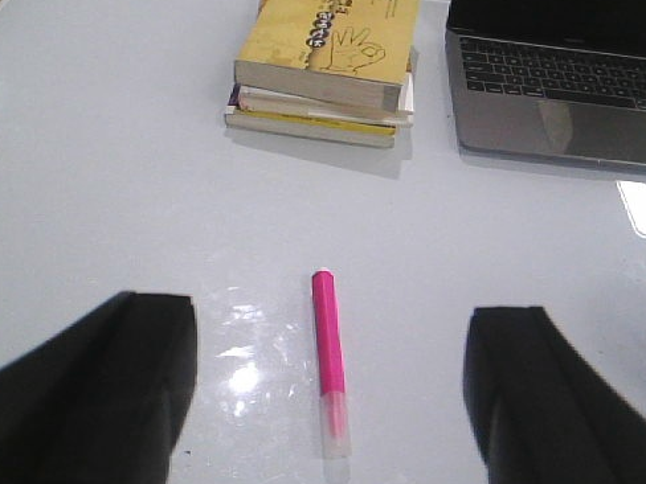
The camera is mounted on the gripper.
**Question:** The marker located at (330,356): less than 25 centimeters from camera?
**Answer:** no

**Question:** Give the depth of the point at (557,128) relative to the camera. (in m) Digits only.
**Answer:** 0.612

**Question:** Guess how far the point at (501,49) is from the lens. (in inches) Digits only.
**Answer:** 27.5

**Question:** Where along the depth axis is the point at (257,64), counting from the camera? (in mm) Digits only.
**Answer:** 545

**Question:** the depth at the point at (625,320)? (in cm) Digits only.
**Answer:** 47.7

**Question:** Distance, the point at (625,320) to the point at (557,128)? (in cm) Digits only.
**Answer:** 21.4

